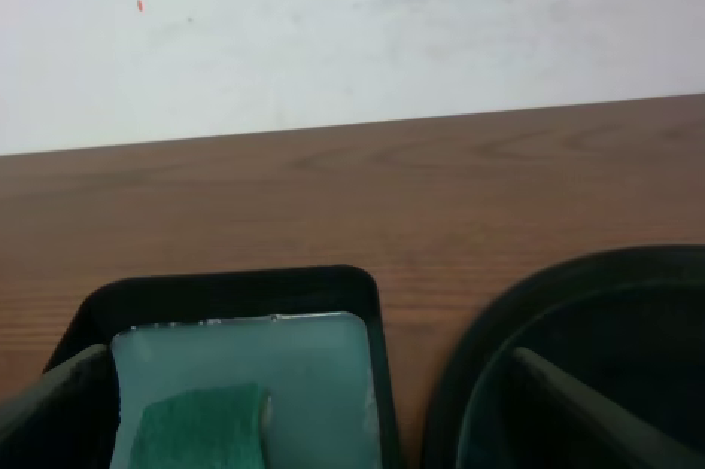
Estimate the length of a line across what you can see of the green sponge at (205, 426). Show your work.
Physical size ~ 6.1 cm
Edges: (139, 426), (261, 426)
Apparent size = 261 - 139 = 122 px
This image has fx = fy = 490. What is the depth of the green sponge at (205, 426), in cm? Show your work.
Depth = focal length * physical size / apparent size = 490 * 6.1 / 122 = 24.5 cm
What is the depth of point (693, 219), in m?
0.382
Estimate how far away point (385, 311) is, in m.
0.333
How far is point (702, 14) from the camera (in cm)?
54.0
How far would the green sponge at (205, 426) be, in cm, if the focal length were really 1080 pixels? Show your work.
Depth = focal length * physical size / apparent size = 1080 * 6.1 / 122 = 54.0 cm
